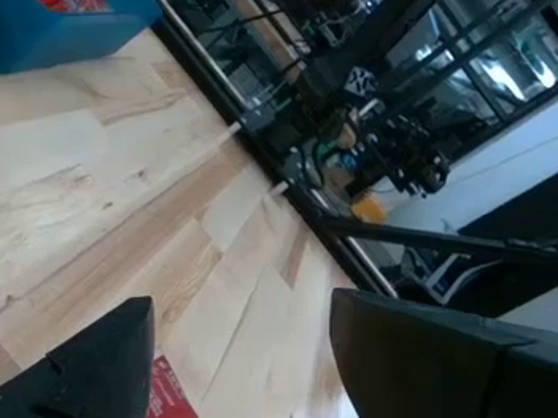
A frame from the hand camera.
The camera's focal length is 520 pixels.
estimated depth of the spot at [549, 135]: 3403 mm
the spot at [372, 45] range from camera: 671 mm
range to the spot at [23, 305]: 237 mm
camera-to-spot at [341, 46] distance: 691 mm
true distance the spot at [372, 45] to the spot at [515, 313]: 409 mm
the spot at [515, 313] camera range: 754 mm
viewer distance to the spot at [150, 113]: 511 mm
